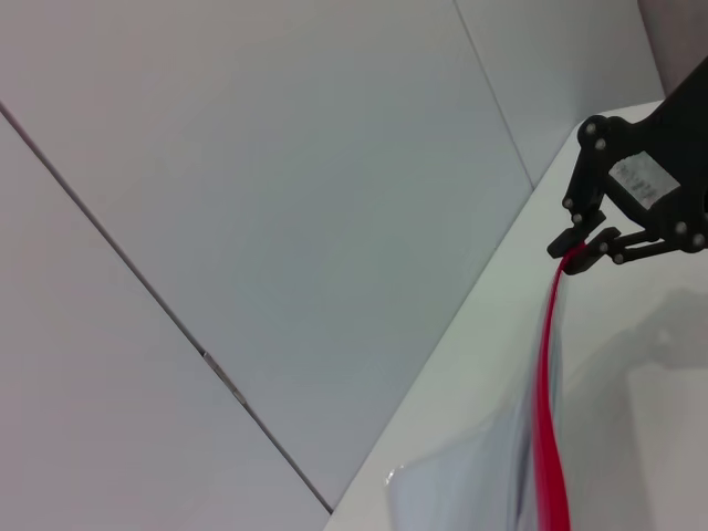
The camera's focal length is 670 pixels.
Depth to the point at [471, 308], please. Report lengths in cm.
roughly 59.2 cm

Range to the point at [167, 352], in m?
roughly 0.398 m

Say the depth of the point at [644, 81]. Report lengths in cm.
roughly 91.5 cm

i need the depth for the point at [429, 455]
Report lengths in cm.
roughly 48.4 cm

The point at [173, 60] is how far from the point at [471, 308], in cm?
roughly 32.7 cm

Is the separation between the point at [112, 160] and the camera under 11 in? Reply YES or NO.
NO

